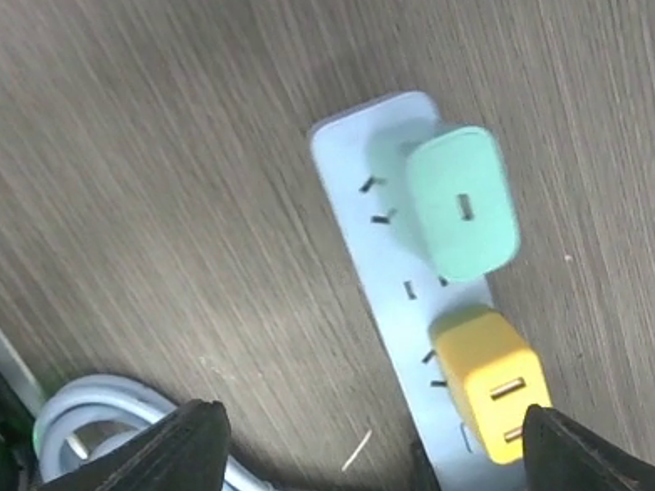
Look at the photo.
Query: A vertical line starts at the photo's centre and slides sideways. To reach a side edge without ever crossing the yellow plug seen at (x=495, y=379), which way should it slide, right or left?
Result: left
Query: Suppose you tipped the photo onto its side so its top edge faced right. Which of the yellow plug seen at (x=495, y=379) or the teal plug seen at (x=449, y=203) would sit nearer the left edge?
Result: the yellow plug
